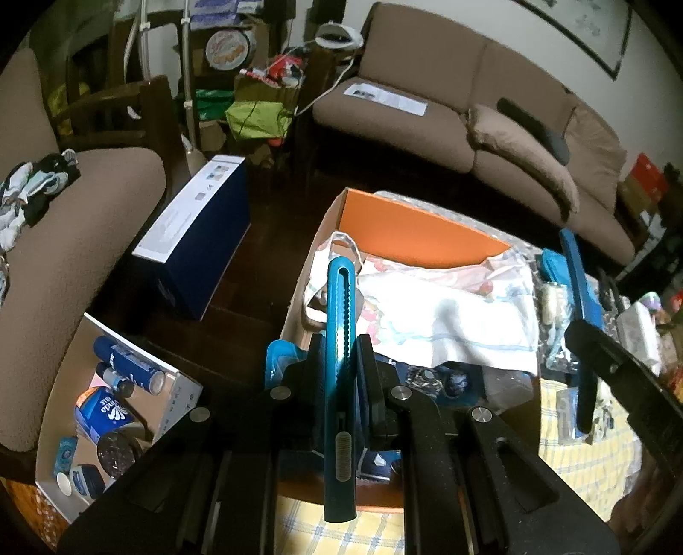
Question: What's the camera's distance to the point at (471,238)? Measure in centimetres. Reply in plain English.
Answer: The point at (471,238) lies at roughly 29.8 centimetres from the camera.

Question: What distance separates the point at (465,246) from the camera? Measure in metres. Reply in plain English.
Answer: The point at (465,246) is at a depth of 0.308 metres.

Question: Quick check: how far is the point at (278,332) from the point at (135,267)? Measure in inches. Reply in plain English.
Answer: Taking depth into account, the point at (278,332) and the point at (135,267) are 15.7 inches apart.

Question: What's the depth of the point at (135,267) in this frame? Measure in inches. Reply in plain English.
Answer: Relative to the camera, the point at (135,267) sits at a depth of 18.2 inches.

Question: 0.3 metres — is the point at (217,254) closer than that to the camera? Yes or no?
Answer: no

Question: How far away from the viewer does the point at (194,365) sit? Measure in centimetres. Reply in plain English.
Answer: The point at (194,365) appears at a camera distance of 57.6 centimetres.

